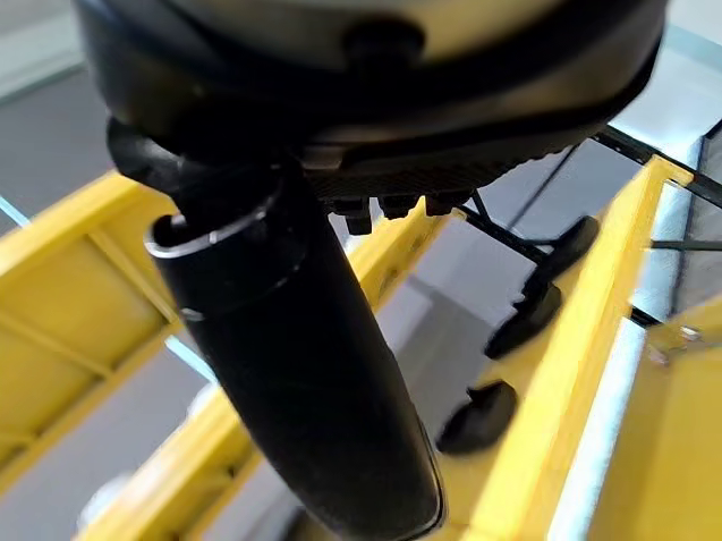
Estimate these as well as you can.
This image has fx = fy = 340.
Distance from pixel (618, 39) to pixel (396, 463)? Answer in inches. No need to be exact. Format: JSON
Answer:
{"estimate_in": 3}
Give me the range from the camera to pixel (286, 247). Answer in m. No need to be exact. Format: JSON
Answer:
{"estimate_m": 0.06}
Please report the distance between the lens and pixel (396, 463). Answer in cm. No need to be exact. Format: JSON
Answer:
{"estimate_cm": 7}
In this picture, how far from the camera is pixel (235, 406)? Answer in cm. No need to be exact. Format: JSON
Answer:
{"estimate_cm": 7}
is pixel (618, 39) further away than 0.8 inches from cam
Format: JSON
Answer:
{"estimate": true}
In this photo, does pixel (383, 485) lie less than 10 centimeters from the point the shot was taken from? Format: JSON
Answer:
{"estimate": true}
